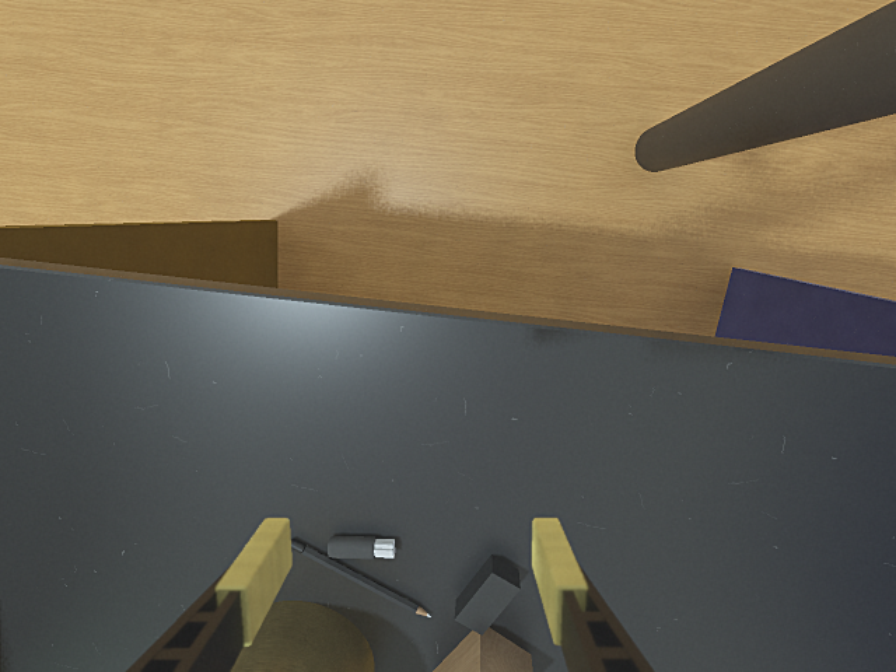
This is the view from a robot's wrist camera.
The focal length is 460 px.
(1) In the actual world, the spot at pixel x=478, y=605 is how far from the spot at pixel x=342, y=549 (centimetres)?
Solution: around 11.3 centimeters
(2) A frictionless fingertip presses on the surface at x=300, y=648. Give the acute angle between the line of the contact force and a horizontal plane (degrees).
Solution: around 2 degrees
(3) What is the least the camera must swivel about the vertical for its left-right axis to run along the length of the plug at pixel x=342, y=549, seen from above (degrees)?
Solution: around 2 degrees
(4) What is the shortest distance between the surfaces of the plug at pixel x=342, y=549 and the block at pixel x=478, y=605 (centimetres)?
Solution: around 6.5 centimeters
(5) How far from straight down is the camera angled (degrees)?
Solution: around 15 degrees
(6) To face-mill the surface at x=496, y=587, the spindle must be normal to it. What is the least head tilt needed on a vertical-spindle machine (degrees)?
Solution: around 0 degrees
